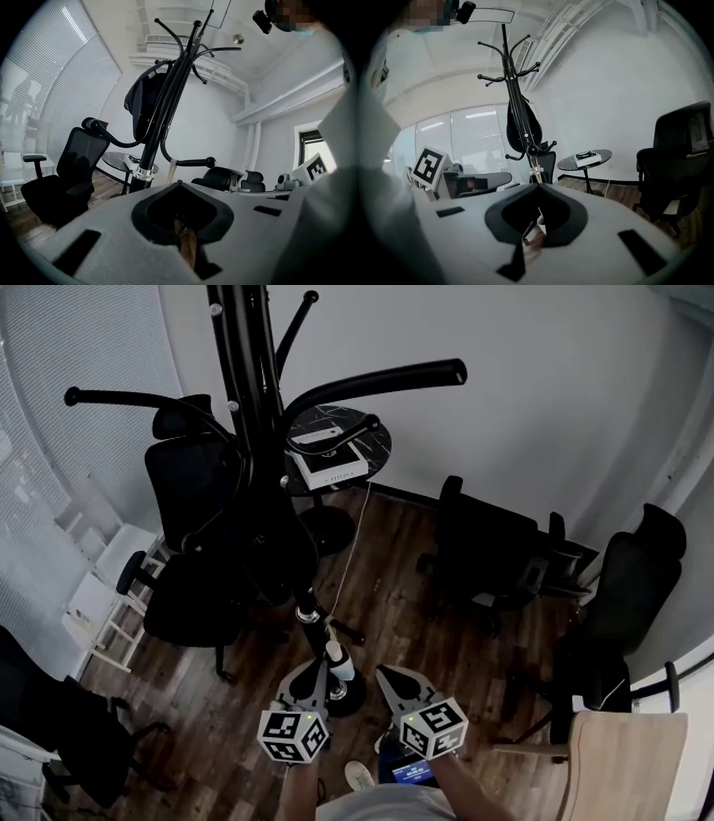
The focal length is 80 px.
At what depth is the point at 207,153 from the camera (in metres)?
1.611

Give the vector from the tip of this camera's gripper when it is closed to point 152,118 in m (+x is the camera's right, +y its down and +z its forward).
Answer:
(-0.069, -0.107, 0.080)

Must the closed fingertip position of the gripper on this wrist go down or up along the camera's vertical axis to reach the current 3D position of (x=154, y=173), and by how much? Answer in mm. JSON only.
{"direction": "down", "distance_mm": 316}

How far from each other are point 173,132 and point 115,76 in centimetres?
179.1

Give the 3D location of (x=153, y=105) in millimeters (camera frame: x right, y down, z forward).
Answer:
(-61, -86, 190)

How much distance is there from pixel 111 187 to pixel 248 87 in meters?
3.411

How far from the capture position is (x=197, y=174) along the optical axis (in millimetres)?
1557

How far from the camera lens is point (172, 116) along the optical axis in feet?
0.633

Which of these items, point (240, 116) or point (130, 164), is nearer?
point (130, 164)

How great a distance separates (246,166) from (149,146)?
1.723m

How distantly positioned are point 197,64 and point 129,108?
6.362ft

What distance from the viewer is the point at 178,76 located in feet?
0.655

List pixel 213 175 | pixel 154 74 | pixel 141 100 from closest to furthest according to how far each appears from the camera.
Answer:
1. pixel 141 100
2. pixel 154 74
3. pixel 213 175

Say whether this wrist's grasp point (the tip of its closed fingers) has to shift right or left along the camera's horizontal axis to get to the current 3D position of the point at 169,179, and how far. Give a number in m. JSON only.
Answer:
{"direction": "left", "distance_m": 0.028}

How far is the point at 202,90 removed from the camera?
175.1cm

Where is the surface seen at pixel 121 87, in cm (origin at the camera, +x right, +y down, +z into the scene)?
(-134.8, -128.2, 156.8)

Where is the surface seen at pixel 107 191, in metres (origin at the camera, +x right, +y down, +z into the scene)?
(-1.228, 0.866, 1.060)

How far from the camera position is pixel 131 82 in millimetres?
1636

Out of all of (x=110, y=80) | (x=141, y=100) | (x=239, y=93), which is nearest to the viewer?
(x=141, y=100)

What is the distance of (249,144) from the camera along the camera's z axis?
1336 mm

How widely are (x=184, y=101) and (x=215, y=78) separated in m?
0.888

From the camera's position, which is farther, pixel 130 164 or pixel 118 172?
pixel 118 172

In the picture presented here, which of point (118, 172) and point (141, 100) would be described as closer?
point (141, 100)

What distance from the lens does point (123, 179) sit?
1522mm

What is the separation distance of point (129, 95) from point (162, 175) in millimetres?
1573

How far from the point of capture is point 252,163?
115.4 cm

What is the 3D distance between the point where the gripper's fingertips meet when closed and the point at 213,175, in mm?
583
